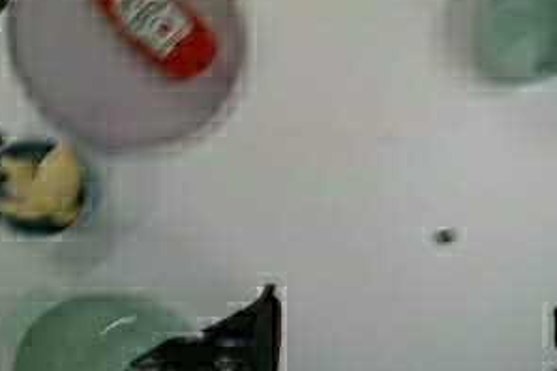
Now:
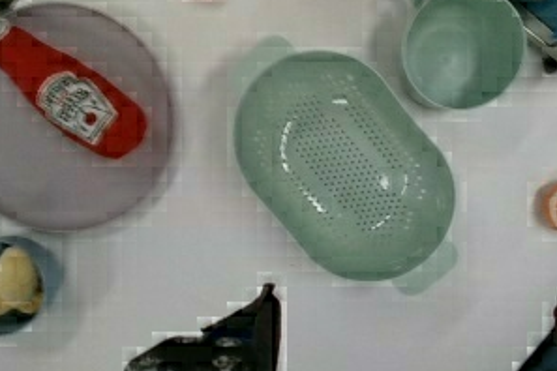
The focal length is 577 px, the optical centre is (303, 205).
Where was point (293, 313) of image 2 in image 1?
hidden
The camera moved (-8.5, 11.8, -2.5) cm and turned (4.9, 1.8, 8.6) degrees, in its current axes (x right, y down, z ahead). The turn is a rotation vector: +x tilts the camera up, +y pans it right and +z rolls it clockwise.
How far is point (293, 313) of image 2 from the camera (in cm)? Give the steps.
In image 1: hidden, so can't triangulate
Estimated depth ≈ 59.3 cm
